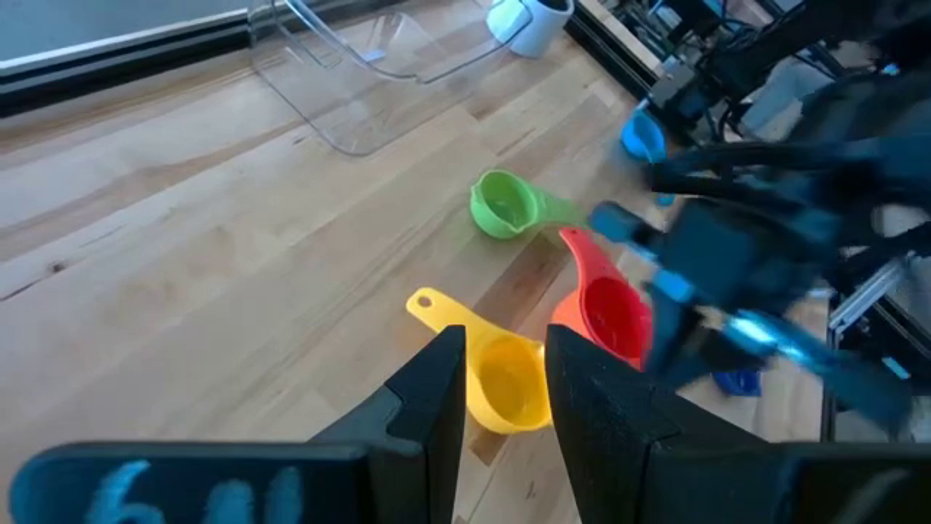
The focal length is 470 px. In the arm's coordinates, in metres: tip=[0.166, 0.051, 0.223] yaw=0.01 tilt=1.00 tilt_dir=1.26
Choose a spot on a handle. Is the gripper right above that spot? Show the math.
Handle: pixel (592, 262)
Where the gripper would land: (317, 489)
Offset right in the image ≈ 0.198 m
Offset up in the image ≈ 0.190 m
Image right, in the arm's axes = (cos(yaw), sin(yaw)) = (cos(0.01), sin(0.01)) = (1.000, 0.010)
Image up, in the arm's axes = (-sin(yaw), cos(yaw)) = (-0.010, 1.000)
Move = offset right × image right + offset up × image up = 0.198 × (1.000, 0.010) + 0.190 × (-0.010, 1.000) = (0.196, 0.192) m
Target = tip + move = (0.166, 0.051) + (0.196, 0.192) = (0.362, 0.243) m
Length of the move = √(0.196² + 0.192²) = 0.274 m
Lined up (within 0.02 m)? 0.274 ≥ 0.02, so no
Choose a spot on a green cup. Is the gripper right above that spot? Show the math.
Green cup: pixel (512, 205)
Where the gripper would land: (317, 489)
Offset right in the image ≈ 0.144 m
Offset up in the image ≈ 0.267 m
Image right, in the arm's axes = (cos(yaw), sin(yaw)) = (cos(0.01), sin(0.01)) = (1.000, 0.010)
Image up, in the arm's axes = (-sin(yaw), cos(yaw)) = (-0.010, 1.000)
Move = offset right × image right + offset up × image up = 0.144 × (1.000, 0.010) + 0.267 × (-0.010, 1.000) = (0.141, 0.268) m
Target = tip + move = (0.166, 0.051) + (0.141, 0.268) = (0.307, 0.319) m
Length of the move = √(0.141² + 0.268²) = 0.303 m
Lined up (within 0.02 m)? 0.303 ≥ 0.02, so no
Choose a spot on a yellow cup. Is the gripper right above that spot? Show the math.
Yellow cup: pixel (505, 371)
Where the gripper would land: (317, 489)
Offset right in the image ≈ 0.119 m
Offset up in the image ≈ 0.085 m
Image right, in the arm's axes = (cos(yaw), sin(yaw)) = (cos(0.01), sin(0.01)) = (1.000, 0.010)
Image up, in the arm's axes = (-sin(yaw), cos(yaw)) = (-0.010, 1.000)
Move = offset right × image right + offset up × image up = 0.119 × (1.000, 0.010) + 0.085 × (-0.010, 1.000) = (0.118, 0.086) m
Target = tip + move = (0.166, 0.051) + (0.118, 0.086) = (0.284, 0.137) m
Length of the move = √(0.118² + 0.086²) = 0.146 m
Lined up (within 0.02 m)? 0.146 ≥ 0.02, so no
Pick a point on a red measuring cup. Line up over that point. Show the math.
Red measuring cup: pixel (602, 310)
Where the gripper would land: (317, 489)
Offset right in the image ≈ 0.207 m
Offset up in the image ≈ 0.148 m
Image right, in the arm's axes = (cos(yaw), sin(yaw)) = (cos(0.01), sin(0.01)) = (1.000, 0.010)
Image up, in the arm's axes = (-sin(yaw), cos(yaw)) = (-0.010, 1.000)
Move = offset right × image right + offset up × image up = 0.207 × (1.000, 0.010) + 0.148 × (-0.010, 1.000) = (0.206, 0.150) m
Target = tip + move = (0.166, 0.051) + (0.206, 0.150) = (0.372, 0.201) m
Length of the move = √(0.206² + 0.150²) = 0.255 m
Lined up already (within 0.02 m)? 0.255 ≥ 0.02, so no
